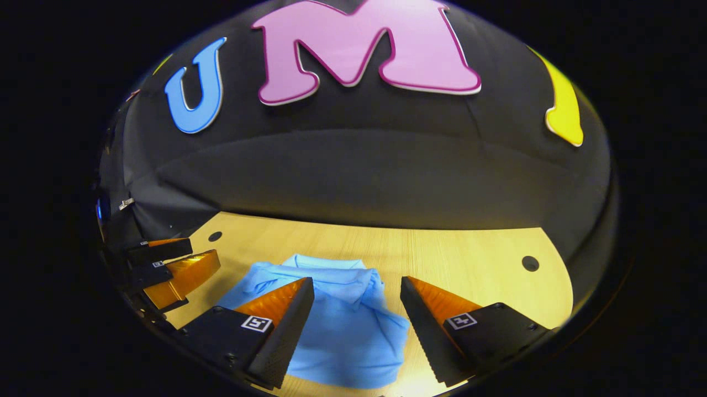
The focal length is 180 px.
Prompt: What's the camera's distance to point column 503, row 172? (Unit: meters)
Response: 0.238

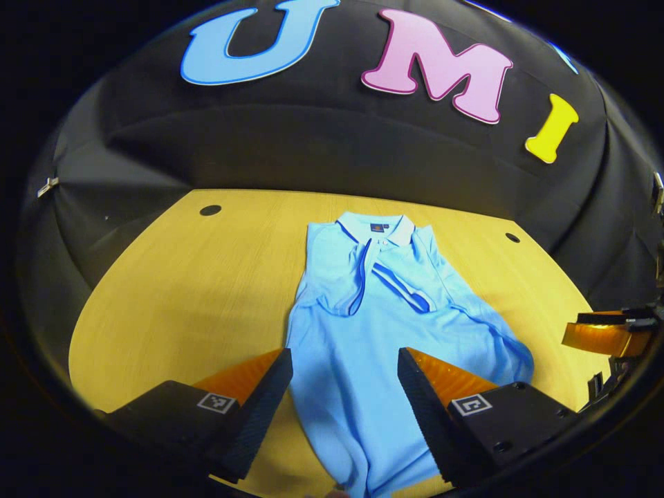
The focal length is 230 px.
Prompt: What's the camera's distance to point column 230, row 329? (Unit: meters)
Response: 0.228

